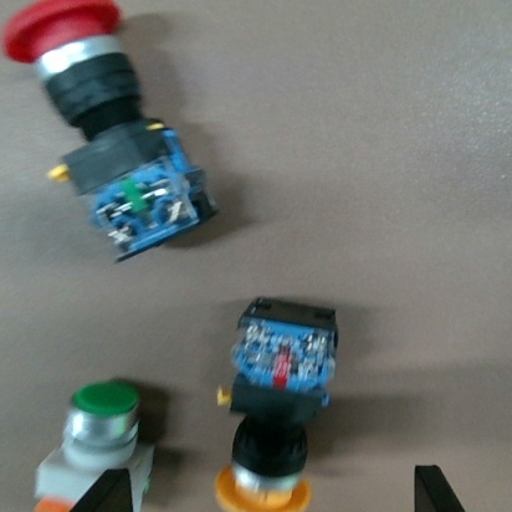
**Question:** How much approach distance remains between the fingertips and the yellow cap @ [259, 508]? I need it in cm. Answer in JSON.
**Answer:** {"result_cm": 1.6}

**Question:** How far the fingers are from the green button @ [109, 398]? I need it in cm. Answer in JSON.
**Answer:** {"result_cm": 7.6}

**Question:** Check whether the end effector's approach axis comes within 1 cm of the yellow cap @ [259, 508]. Answer in JSON.
**Answer:** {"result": false}

